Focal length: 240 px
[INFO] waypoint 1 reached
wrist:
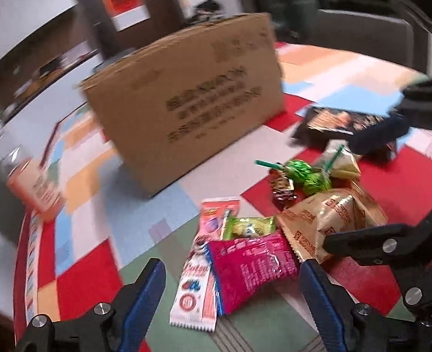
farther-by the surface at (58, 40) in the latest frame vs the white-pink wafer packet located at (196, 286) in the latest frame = 54.3 inches
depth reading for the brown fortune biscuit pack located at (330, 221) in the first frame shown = 5.7 inches
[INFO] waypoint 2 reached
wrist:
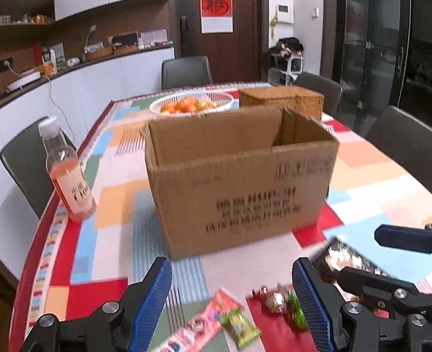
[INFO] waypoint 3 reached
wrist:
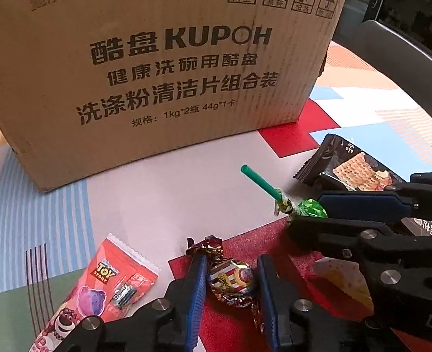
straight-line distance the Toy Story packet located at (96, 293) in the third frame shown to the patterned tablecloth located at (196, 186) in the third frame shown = 3.7 inches
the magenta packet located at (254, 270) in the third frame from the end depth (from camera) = 5.7 inches
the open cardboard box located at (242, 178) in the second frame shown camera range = 10.0 inches
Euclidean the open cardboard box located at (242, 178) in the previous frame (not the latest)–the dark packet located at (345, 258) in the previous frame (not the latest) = 6.8 inches
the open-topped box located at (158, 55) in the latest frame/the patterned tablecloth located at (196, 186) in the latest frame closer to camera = The open-topped box
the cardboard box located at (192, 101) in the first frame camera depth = 9.7 inches
